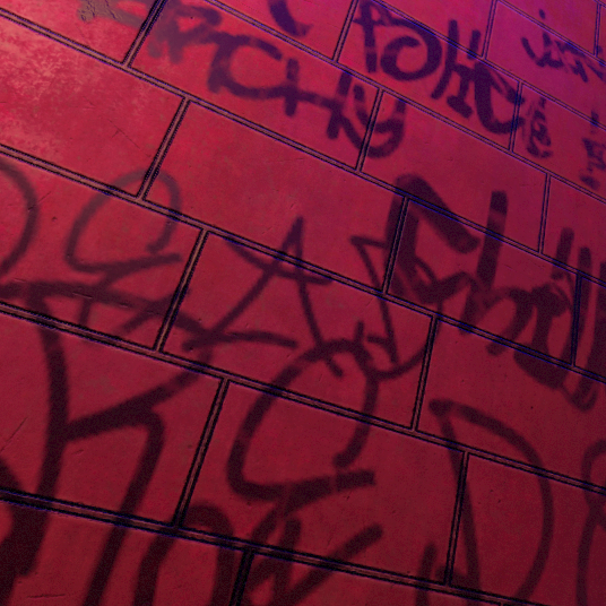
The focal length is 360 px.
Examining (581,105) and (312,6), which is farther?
(581,105)

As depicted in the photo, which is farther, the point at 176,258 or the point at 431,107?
the point at 431,107

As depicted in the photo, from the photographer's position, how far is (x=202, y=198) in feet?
4.60

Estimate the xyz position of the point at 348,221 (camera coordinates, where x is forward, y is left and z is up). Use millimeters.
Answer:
(1545, -194, 342)

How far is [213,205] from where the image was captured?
4.61 ft

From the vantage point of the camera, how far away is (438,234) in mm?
1649

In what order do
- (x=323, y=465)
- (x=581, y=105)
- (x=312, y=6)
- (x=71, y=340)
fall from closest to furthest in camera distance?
(x=71, y=340), (x=323, y=465), (x=312, y=6), (x=581, y=105)

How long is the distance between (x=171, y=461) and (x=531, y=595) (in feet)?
4.84

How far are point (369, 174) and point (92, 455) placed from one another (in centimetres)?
150

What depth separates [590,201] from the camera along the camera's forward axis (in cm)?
197

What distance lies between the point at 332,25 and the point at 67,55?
3.80 ft

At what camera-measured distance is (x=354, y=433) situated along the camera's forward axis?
1.33 meters

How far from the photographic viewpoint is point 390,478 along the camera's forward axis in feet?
4.32

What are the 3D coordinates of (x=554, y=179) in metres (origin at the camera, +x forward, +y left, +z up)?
(1.94, -1.34, 0.65)

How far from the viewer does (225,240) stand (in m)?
1.38

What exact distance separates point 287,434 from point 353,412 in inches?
10.4

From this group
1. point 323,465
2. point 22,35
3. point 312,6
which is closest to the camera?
point 323,465

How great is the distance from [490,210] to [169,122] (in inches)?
58.4

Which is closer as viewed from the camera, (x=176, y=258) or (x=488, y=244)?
(x=176, y=258)

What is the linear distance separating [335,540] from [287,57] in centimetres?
198

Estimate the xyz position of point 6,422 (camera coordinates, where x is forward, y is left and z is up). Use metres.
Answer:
(1.07, 0.88, -0.36)

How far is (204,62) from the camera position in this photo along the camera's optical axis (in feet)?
5.09

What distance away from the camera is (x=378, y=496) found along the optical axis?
129 cm
